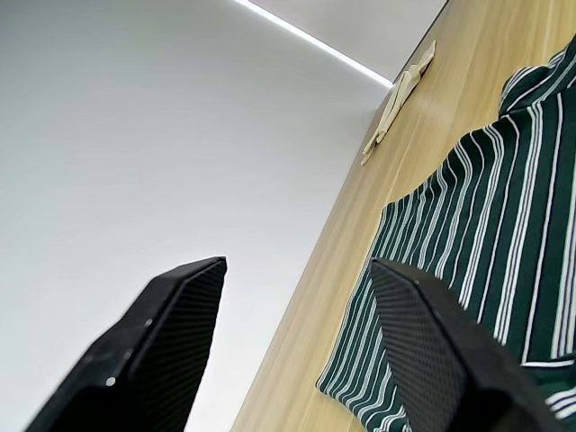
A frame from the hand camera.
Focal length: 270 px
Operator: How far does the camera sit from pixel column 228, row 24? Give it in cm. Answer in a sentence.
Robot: In this image, the depth of pixel column 228, row 24 is roughly 84 cm.
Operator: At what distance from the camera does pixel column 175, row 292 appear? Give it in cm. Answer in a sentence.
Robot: The distance from the camera to pixel column 175, row 292 is 7 cm.
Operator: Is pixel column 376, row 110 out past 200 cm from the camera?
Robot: no
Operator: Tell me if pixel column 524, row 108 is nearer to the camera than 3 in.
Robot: no
